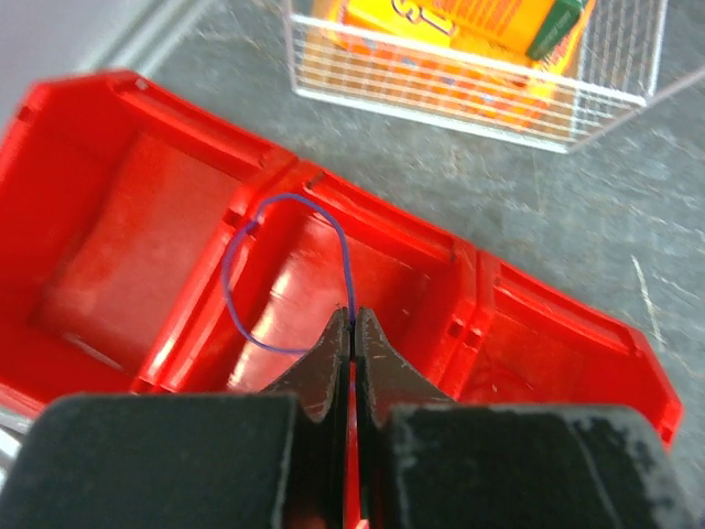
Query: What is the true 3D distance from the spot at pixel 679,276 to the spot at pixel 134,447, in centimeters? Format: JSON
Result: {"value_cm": 36.9}
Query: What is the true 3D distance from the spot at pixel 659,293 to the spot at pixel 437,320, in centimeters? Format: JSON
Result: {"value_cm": 18.8}
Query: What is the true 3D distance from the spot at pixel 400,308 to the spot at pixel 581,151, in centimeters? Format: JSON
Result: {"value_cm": 17.4}
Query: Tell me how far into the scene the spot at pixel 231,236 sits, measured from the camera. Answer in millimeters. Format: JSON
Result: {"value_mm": 203}
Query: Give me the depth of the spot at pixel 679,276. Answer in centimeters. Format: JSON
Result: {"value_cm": 30.7}
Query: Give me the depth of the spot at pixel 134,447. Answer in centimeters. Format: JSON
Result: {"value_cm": 3.1}
